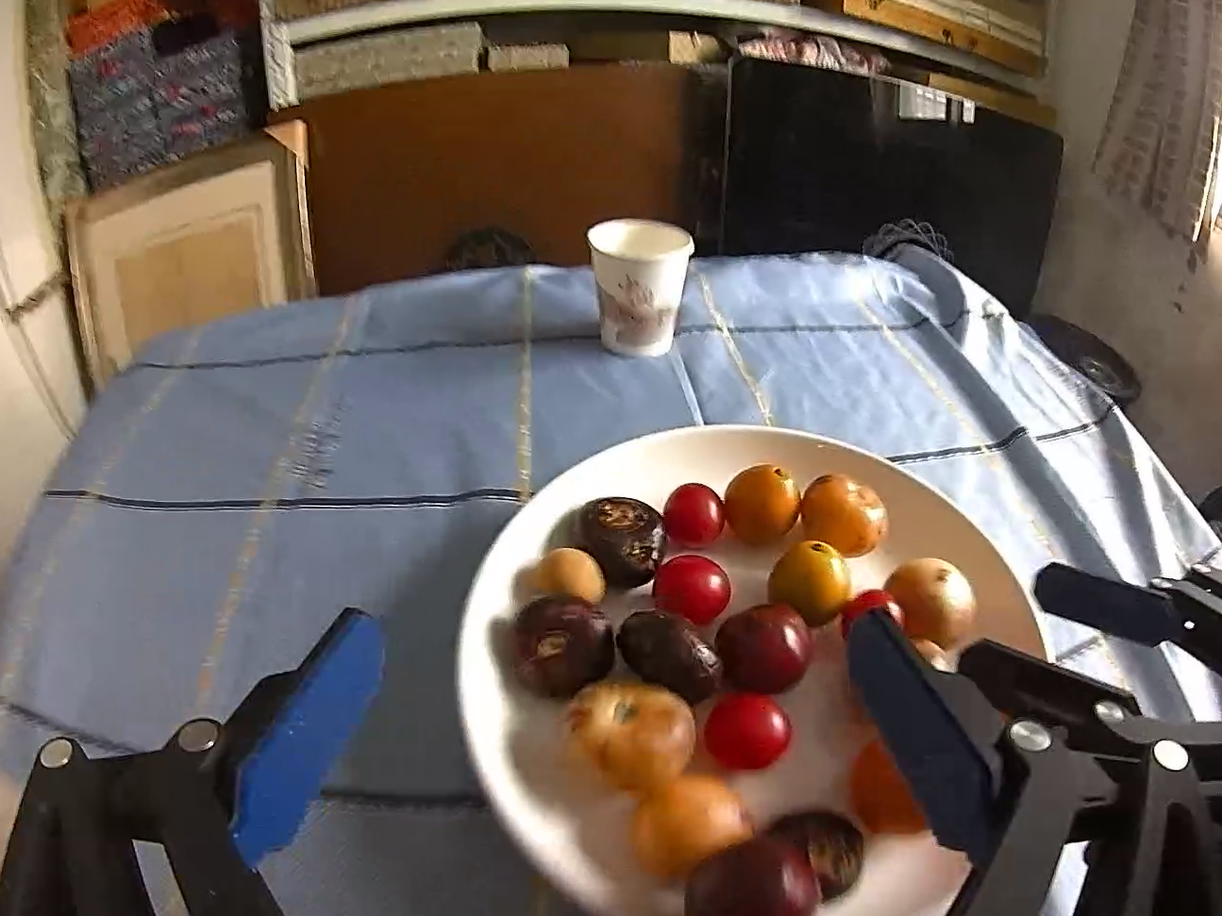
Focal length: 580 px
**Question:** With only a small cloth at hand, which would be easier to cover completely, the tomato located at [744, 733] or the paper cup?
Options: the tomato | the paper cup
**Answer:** the tomato

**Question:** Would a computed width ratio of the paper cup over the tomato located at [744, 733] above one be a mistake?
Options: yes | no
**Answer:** no

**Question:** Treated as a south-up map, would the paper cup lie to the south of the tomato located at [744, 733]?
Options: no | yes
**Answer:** yes

